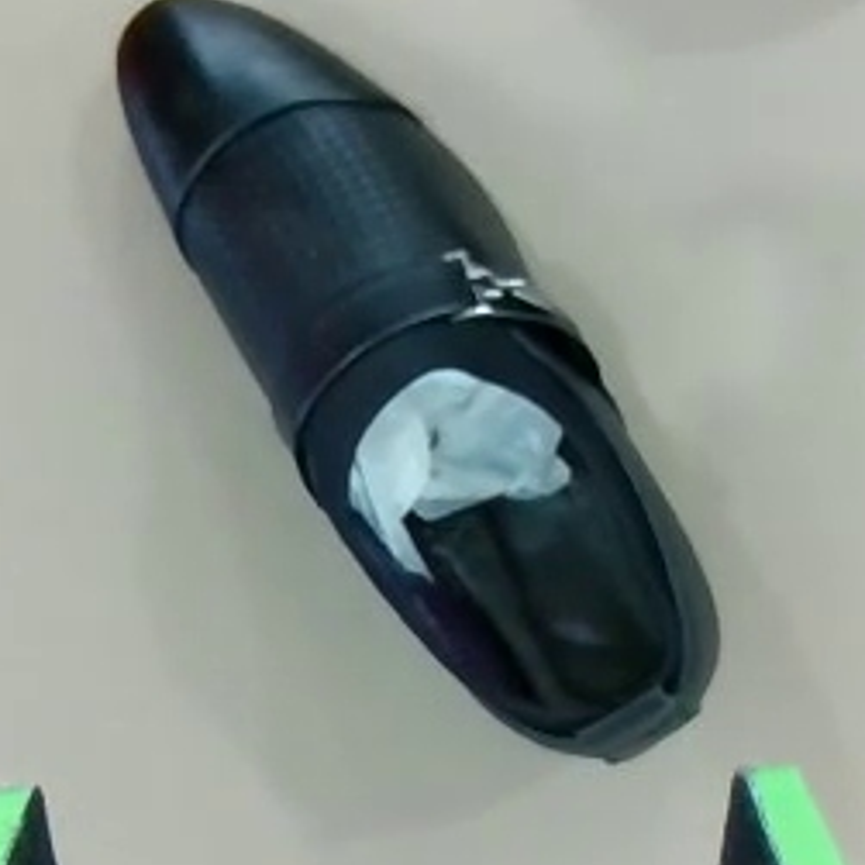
Check whether the shoe seen at (360, 267) measures more than 5 in from side to side. Reply YES or NO.

NO

